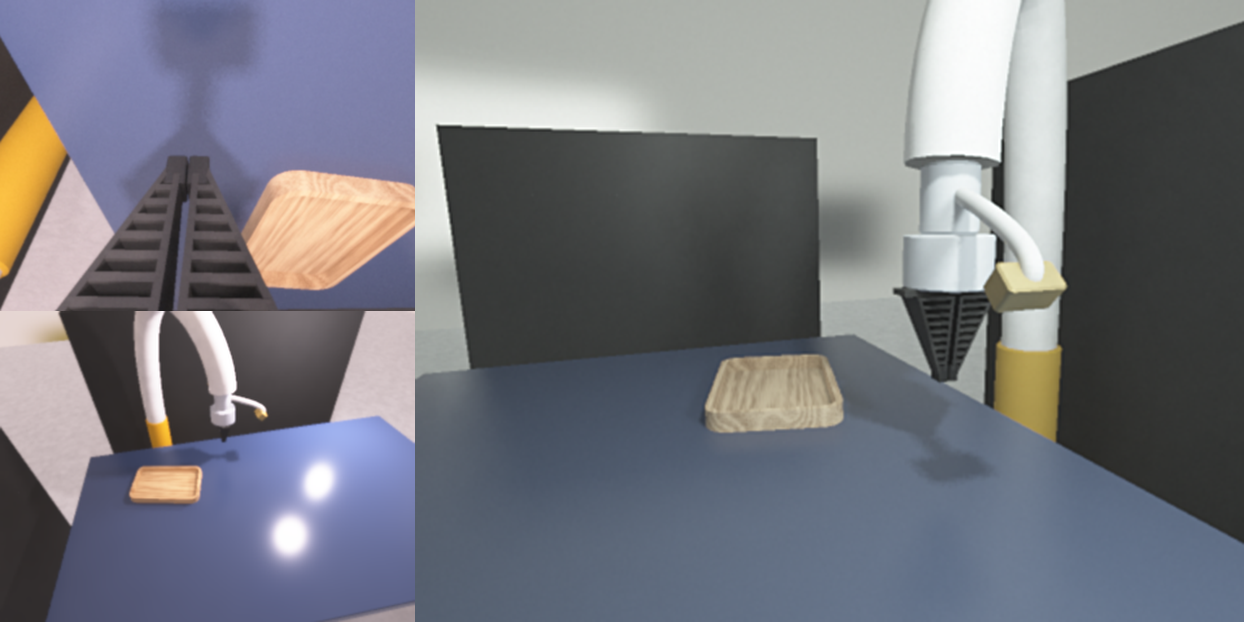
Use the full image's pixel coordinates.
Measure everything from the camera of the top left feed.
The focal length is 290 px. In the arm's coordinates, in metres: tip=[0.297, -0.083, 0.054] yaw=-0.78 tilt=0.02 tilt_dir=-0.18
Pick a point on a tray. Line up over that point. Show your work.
Tray: at (325, 227)
Where the gripper would land: (196, 81)
Error right in the image ≈ 0.126 m
Error up in the image ≈ -0.185 m
Image right, in the arm's axes = (cos(yaw), sin(yaw)) = (cos(-0.78), sin(-0.78)) = (0.711, -0.703)
Image up, in the arm's axes = (-sin(yaw), cos(yaw)) = (0.703, 0.711)
Move = error right × image right + error up × image up = 0.126 × (0.711, -0.703) + (-0.185) × (0.703, 0.711) = (-0.040, -0.220) m
Target = tip + move = (0.297, -0.083) + (-0.040, -0.220) = (0.257, -0.303) m
Length of the move = √((-0.040)² + (-0.220)²) = 0.224 m
Already lined up (within 0.02 m)? 0.224 ≥ 0.02, so no
